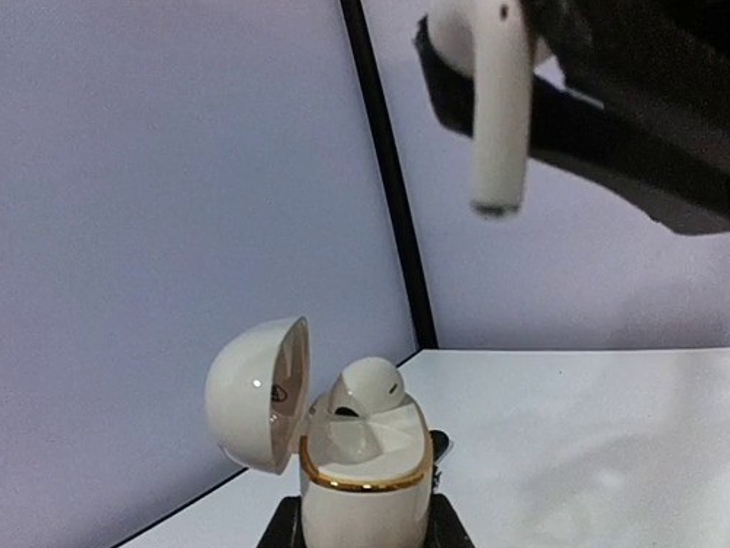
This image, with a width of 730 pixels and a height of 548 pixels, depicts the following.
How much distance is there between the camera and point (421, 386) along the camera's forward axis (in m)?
0.80

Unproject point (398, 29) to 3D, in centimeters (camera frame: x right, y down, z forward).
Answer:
(6.5, -45.3, 85.6)

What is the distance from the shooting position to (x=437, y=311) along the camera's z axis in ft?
3.27

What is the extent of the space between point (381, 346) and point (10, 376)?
0.64m

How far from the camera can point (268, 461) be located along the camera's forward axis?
0.299 ft

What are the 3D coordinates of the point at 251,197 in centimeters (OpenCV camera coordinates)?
(-16.6, -11.1, 71.3)

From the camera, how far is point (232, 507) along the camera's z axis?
0.55 m

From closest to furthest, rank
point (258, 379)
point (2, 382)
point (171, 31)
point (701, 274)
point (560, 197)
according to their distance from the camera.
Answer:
point (258, 379) < point (2, 382) < point (171, 31) < point (701, 274) < point (560, 197)

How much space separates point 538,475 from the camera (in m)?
0.48

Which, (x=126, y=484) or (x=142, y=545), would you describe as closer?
(x=142, y=545)

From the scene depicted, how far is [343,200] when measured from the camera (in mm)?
866

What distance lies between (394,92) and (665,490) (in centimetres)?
79.0

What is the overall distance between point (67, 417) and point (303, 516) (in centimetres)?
54.1

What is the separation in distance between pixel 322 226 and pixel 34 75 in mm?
504

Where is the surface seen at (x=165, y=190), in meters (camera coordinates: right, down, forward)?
(-0.257, -0.107, 0.604)

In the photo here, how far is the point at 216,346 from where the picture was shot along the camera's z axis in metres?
0.66

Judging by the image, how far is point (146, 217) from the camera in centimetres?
58.3

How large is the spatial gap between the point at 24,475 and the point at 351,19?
0.92m

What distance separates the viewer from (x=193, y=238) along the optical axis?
63.6 cm

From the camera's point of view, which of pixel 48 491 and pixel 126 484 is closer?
pixel 48 491

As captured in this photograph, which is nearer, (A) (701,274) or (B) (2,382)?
(B) (2,382)

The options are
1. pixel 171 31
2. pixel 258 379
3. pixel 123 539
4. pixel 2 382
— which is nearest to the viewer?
pixel 258 379
